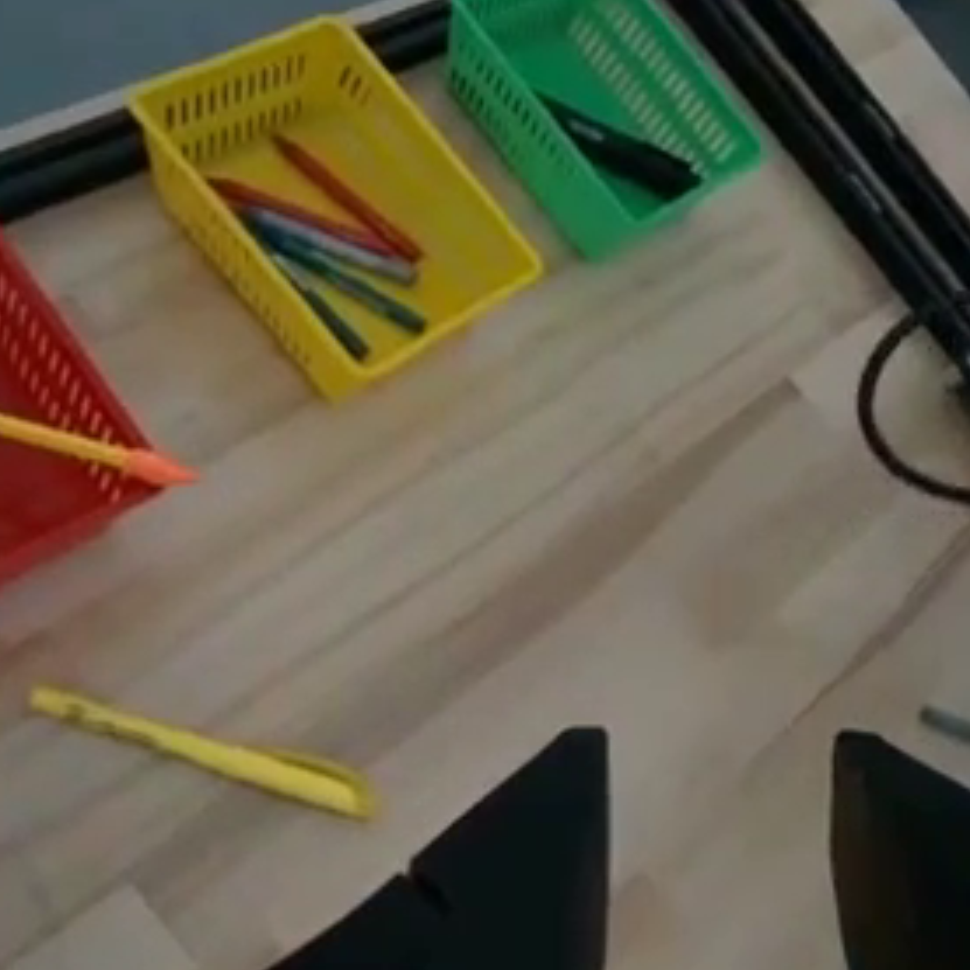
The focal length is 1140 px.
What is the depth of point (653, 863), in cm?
51.4
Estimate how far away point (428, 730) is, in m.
0.486
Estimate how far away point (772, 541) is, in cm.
59.8
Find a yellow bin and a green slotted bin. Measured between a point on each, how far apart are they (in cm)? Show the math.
Yellow bin: pixel (306, 89), depth ≈ 52.6 cm
Green slotted bin: pixel (562, 29), depth ≈ 63.4 cm
Offset across the image ≈ 13.9 cm
Depth offset = 63.4 − 52.6 = 10.8 cm
Straight-line distance = √(offset across the image² + depth offset²) = √(13.9² + 10.8²) = 17.6 cm
